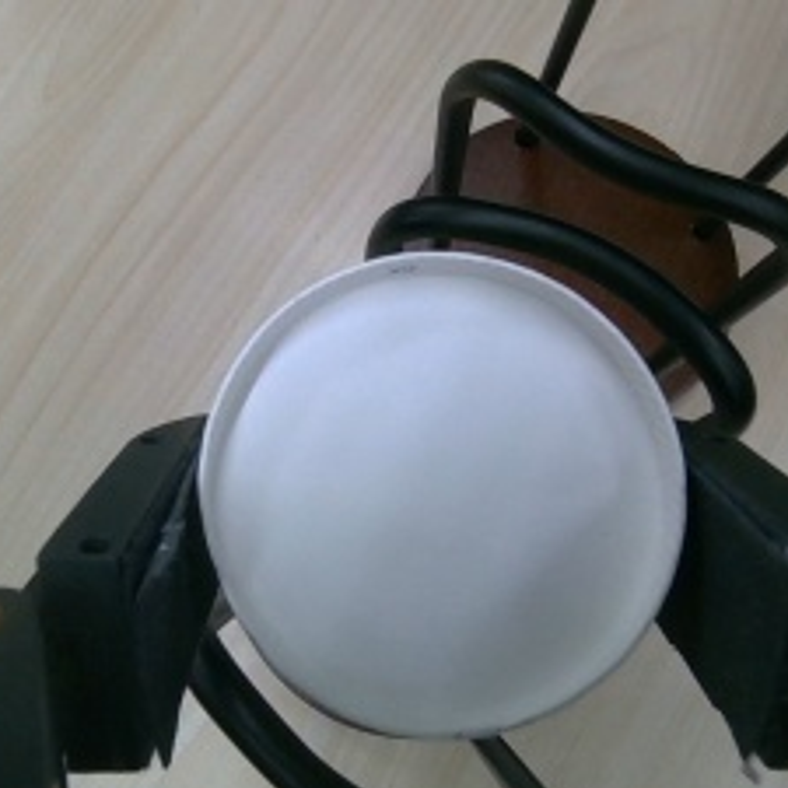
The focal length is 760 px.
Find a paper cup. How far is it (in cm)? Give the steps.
Position in the image: (443, 464)
Endpoints: (367, 263), (520, 722)
Apparent size = √((520 - 367)² + (722 - 263)²) = 484 px
Actual size ≈ 5.2 cm
Distance from the camera = focal length · actual size / apparent size = 760 · 5.2 / 484 = 8.2 cm
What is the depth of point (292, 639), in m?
0.08
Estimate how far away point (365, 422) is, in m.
0.08
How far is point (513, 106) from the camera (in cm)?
12.4
